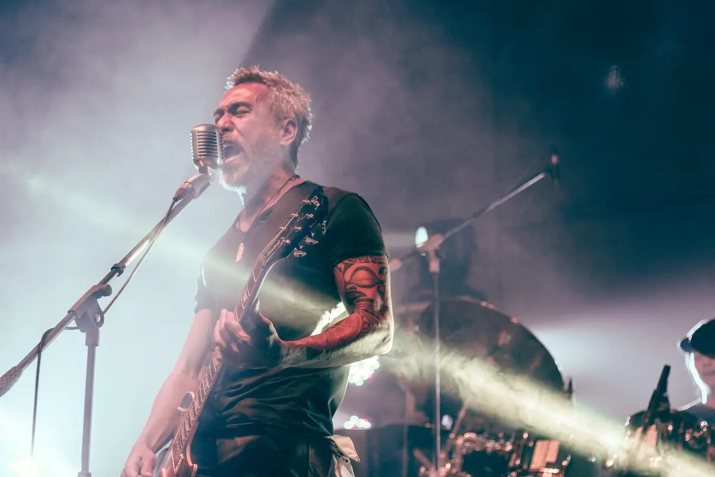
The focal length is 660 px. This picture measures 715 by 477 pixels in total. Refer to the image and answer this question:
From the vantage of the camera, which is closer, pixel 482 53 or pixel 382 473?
pixel 382 473

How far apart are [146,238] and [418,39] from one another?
383cm

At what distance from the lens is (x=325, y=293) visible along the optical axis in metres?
1.96

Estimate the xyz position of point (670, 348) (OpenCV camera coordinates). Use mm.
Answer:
(2317, 813, 4852)

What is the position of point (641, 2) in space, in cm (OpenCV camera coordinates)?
(215, -179, 497)

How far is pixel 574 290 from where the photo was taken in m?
5.29

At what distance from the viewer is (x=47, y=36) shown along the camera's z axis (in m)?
4.84

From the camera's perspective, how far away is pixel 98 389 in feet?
16.3

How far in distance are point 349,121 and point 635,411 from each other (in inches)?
129

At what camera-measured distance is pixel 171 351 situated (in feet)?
16.7

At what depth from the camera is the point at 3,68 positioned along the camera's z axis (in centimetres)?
479

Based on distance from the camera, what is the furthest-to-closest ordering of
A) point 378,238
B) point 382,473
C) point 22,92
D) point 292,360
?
point 22,92 → point 382,473 → point 378,238 → point 292,360

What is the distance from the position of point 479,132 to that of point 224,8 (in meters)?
2.35

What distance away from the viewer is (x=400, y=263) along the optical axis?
4.47 m

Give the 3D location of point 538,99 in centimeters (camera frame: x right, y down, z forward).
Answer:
(151, -116, 547)

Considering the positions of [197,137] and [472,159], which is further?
[472,159]

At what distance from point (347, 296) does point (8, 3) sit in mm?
4236

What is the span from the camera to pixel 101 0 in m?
4.88

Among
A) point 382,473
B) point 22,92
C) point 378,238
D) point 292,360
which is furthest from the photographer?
point 22,92

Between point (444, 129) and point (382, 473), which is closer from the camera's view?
point (382, 473)

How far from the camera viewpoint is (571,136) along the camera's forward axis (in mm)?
5395

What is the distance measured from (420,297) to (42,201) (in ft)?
9.47

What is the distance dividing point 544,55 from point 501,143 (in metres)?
0.79
